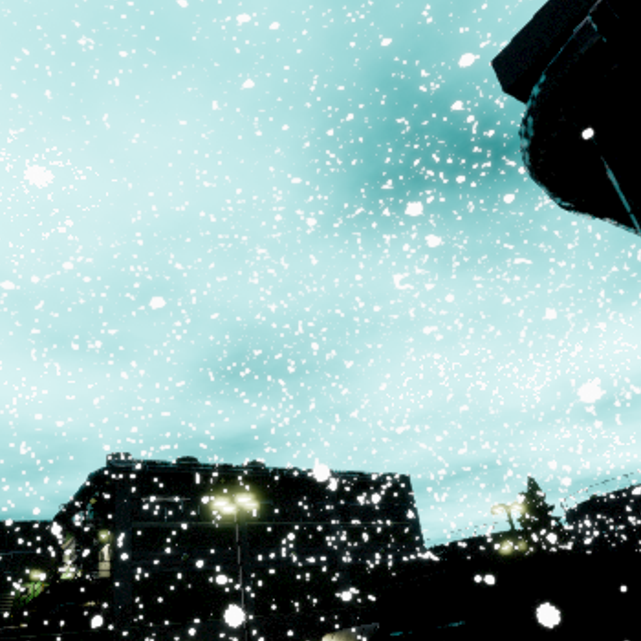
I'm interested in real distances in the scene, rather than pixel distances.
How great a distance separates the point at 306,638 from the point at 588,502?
31709 mm

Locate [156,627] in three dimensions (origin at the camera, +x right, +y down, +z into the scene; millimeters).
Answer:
(-9650, 18133, 32288)

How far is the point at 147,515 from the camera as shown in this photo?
1399 inches

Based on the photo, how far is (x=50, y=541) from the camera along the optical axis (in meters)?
45.5

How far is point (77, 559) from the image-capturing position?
133 ft

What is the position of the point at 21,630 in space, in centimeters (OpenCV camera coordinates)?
(-2218, 2315, 4005)

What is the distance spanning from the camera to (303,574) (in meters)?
39.3

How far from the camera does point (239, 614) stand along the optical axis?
184 inches

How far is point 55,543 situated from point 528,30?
49566 millimetres

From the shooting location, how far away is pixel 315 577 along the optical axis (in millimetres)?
39738

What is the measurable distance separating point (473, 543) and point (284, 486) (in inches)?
1352

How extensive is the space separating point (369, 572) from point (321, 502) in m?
5.95

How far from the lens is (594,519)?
179ft

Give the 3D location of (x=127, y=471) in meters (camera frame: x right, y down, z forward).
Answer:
(-11.92, 9.49, 34.45)

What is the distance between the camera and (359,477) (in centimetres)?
4445

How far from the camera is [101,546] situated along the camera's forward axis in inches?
1413
